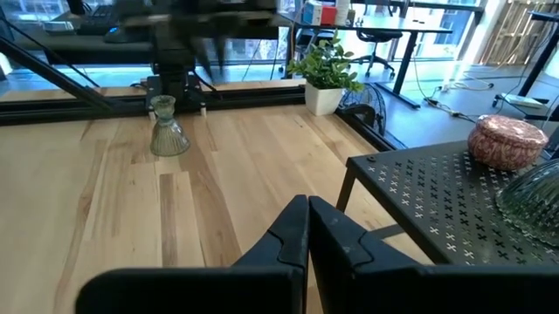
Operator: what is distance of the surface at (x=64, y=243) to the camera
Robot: 0.331 meters.
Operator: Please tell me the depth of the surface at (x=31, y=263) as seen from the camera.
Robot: The camera is 0.307 meters from the surface at (x=31, y=263).
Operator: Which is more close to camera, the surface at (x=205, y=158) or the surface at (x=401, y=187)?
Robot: The surface at (x=401, y=187) is in front.
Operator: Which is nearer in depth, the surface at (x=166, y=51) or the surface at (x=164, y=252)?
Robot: The surface at (x=164, y=252), by the look of it.
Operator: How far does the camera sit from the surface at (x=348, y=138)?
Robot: About 0.605 meters from the camera.
